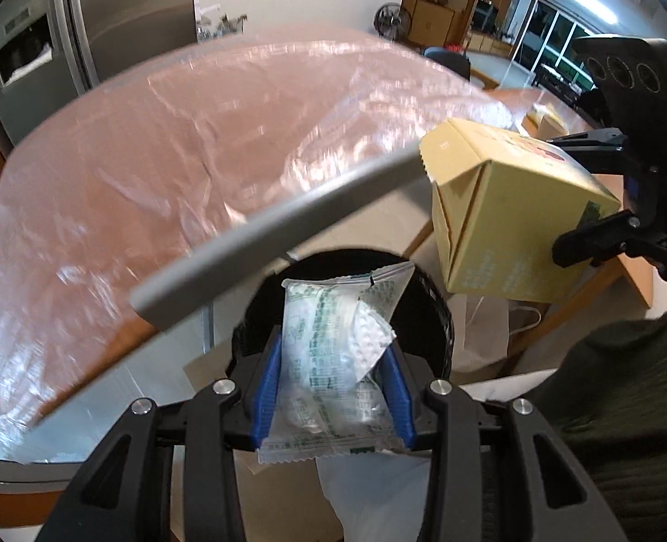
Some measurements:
**Question:** Which one is closer to the lens, the spot at 325,46 or the spot at 228,135, in this image? Tell me briefly.
**Answer:** The spot at 228,135, by the look of it.

**Question:** Camera distance of the spot at 384,225 (centimeters)? Tell me briefly.
**Answer:** About 123.7 cm.

**Question:** What's the camera's distance to the spot at 141,372 (centimeters)? Tell me briefly.
**Answer:** 43.3 cm or so.

**Question:** In this image, is the spot at 415,117 over 50 cm away from the camera? Answer yes or no.
**Answer:** No.

**Question:** Tell me if the spot at 337,285 is nearer to the camera than 20 cm. Answer yes or no.
**Answer:** Yes.

**Question:** distance the spot at 228,135 and the spot at 141,372
(in centimeters) Tell me briefly.
**Answer:** About 49.1 cm.

**Question:** What's the distance from my viewpoint to the spot at 449,145 (centimeters)? Tell me briefly.
**Answer:** 11.1 cm from the camera.

